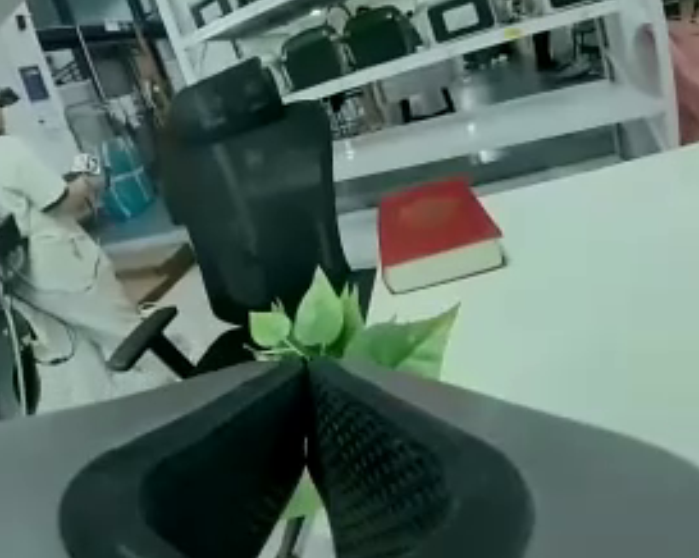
The vector from the spot at pixel column 649, row 55 to the plant located at column 349, row 331 has a length of 2.02 m.
The spot at pixel column 567, row 83 and the spot at pixel column 26, row 49 sit about 6.02 m from each other.
The estimated depth of the plant located at column 349, row 331 from the camera is 0.31 m.
As for the spot at pixel column 631, row 213 and the spot at pixel column 305, row 31, the farther away is the spot at pixel column 305, row 31.
The distance from the camera to the spot at pixel column 26, row 49 is 3.05 m.
The spot at pixel column 134, row 29 and the spot at pixel column 305, row 31 sit about 5.23 m from each other.
